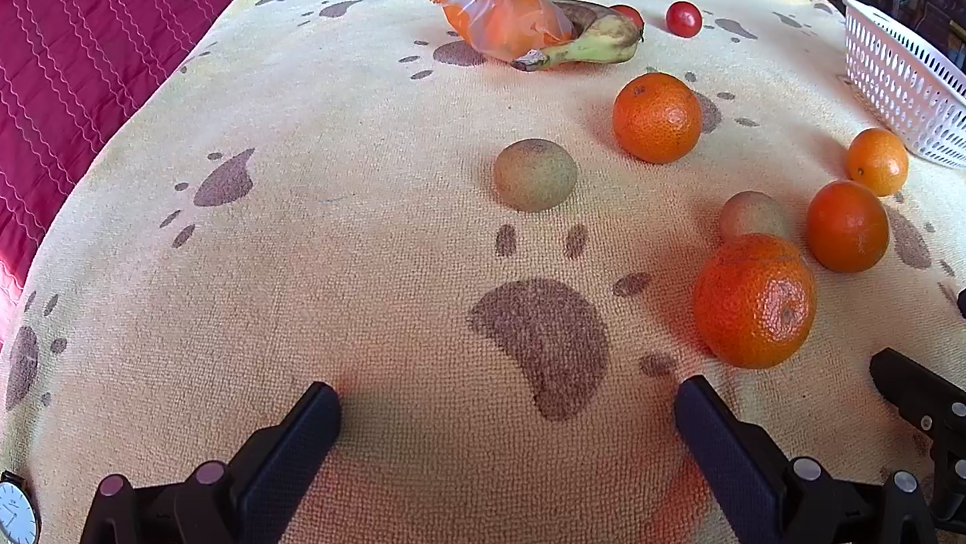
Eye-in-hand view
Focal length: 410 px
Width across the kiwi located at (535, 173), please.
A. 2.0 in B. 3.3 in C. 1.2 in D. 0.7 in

C. 1.2 in

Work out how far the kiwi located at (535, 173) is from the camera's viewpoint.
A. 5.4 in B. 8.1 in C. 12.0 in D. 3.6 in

A. 5.4 in

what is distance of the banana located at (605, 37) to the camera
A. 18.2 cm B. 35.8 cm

A. 18.2 cm

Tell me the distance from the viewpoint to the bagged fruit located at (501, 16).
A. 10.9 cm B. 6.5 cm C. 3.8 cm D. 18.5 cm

D. 18.5 cm

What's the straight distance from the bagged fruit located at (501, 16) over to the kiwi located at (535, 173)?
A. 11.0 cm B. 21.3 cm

A. 11.0 cm

